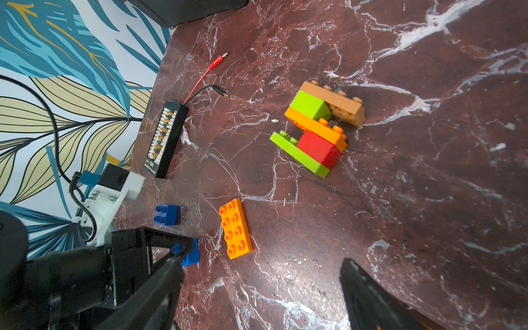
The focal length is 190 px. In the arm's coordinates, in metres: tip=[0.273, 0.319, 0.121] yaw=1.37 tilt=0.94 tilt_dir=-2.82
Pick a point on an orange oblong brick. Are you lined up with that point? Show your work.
Orange oblong brick: at (332, 134)
Spot straight below the gripper: (323, 248)
Error right in the image ≈ 0.028 m
Error up in the image ≈ 0.093 m
Image right, in the arm's axes = (cos(yaw), sin(yaw)) = (cos(1.37), sin(1.37)) = (0.199, 0.980)
Image up, in the arm's axes = (-sin(yaw), cos(yaw)) = (-0.980, 0.199)
Move = error right × image right + error up × image up = 0.028 × (0.199, 0.980) + 0.093 × (-0.980, 0.199) = (-0.086, 0.046) m
Goal = tip + move = (0.273, 0.319) + (-0.086, 0.046) = (0.187, 0.365) m
Distance to move = √((-0.086)² + 0.046²) = 0.098 m
Lined up (within 0.02 m)? 0.098 ≥ 0.02, so no
